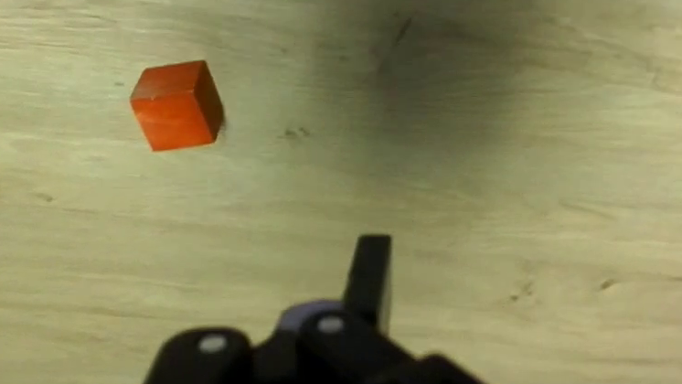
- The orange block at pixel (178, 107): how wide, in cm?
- I'd estimate 5.2 cm.
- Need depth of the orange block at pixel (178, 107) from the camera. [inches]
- Depth: 15.4 in.
